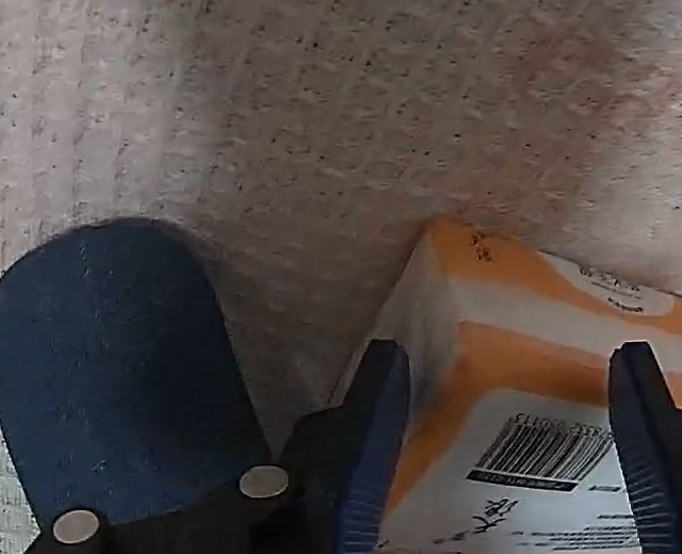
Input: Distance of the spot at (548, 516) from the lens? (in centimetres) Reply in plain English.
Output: Depth: 14.1 centimetres.
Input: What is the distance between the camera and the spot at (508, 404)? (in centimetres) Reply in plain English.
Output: Approximately 11.2 centimetres.
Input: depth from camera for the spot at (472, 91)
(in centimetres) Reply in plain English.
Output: The camera is 10.5 centimetres from the spot at (472, 91).
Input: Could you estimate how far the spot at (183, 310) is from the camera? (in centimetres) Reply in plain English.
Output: The spot at (183, 310) sits about 12.9 centimetres away.
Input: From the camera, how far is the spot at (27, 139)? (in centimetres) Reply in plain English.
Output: Roughly 11.5 centimetres.
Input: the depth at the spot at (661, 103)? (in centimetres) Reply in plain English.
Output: 10.6 centimetres or so.
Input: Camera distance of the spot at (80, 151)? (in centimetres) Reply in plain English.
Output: About 11.8 centimetres from the camera.
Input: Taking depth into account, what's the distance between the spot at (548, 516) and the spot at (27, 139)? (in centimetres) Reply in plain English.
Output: It's about 13.7 centimetres.
